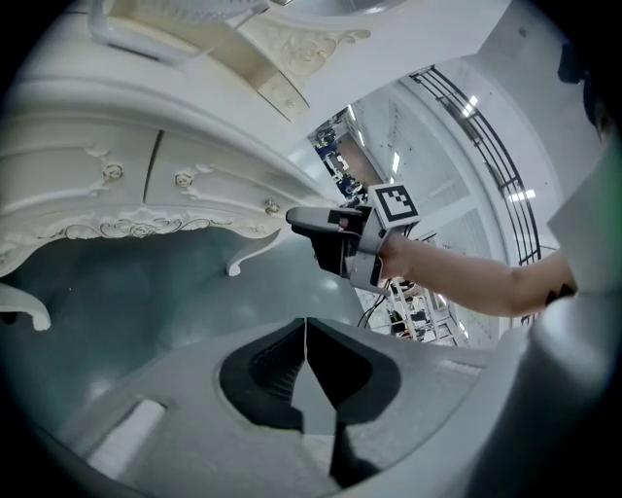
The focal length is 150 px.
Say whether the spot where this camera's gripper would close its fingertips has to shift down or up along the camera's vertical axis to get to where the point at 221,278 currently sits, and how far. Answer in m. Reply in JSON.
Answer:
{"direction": "down", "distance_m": 0.122}

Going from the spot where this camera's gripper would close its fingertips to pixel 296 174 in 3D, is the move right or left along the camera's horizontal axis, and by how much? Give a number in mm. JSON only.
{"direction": "left", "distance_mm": 26}

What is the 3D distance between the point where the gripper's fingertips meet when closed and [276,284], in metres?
1.073

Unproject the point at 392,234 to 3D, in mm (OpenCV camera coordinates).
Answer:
(117, -19, 188)

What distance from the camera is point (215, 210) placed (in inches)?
9.26

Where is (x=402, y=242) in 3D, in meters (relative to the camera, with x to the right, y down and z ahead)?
(0.132, -0.008, 0.184)

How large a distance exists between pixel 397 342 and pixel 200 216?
30.8cm

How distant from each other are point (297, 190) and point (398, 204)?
184 millimetres

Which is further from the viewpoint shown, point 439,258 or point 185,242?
point 185,242

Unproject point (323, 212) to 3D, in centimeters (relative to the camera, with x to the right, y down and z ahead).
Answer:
(2.1, -5.1, 20.4)

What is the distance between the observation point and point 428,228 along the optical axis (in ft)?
5.979

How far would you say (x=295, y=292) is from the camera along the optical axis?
1.291m

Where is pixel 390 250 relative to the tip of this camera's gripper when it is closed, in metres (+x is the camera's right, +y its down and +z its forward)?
(0.106, -0.051, 0.078)

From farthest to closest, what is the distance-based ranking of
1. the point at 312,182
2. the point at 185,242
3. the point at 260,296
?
the point at 260,296 → the point at 185,242 → the point at 312,182

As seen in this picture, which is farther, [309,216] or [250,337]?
[309,216]

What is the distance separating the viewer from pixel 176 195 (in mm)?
156

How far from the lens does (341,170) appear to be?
5.294m

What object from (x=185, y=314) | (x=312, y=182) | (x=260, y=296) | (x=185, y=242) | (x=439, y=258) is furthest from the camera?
(x=260, y=296)

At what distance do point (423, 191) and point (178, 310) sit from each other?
508.4cm

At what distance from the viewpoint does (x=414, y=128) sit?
217.4 centimetres

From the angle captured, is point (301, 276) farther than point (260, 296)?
Yes

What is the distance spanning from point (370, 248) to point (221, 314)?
82.9 centimetres

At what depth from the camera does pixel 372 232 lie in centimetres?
17.6

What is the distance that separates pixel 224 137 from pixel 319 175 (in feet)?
0.873

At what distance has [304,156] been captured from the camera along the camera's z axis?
326 mm

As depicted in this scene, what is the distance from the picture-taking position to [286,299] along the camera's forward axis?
1.151 m

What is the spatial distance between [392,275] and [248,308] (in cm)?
87.5
